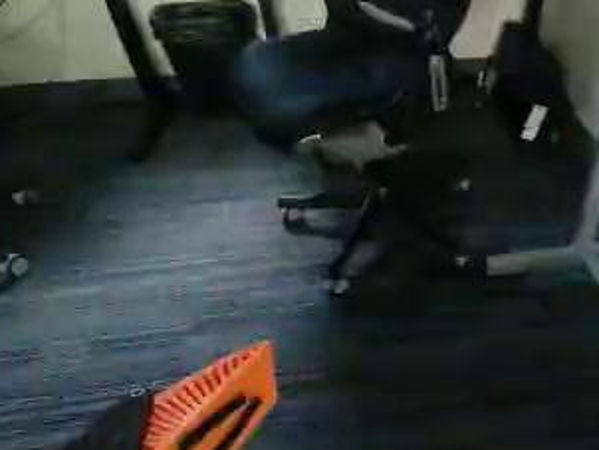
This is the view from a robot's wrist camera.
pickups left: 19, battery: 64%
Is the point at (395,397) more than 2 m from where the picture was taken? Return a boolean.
False

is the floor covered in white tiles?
no, it's a dark blue carpet.

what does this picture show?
a blurry, low-light shot of an office chair on blue carpet, with an orange gripper tip in the foreground.

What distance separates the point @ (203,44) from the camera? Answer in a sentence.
Seen from the camera, the point @ (203,44) lies at a depth of 2.05 m.

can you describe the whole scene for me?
it's a dim, blurry view of a room with dark blue streaky carpet and a wheeled office chair with a blue seat. a dark bin-like container stands near the pale wall at the back, and there's a dark bag-like shape with a white tag on the right. an orange ribbed gripper finger pokes in at the bottom.

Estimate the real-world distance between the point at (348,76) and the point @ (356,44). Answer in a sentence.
The straight-line distance between the point at (348,76) and the point @ (356,44) is 0.17 m.

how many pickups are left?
there are 19 pickups left.

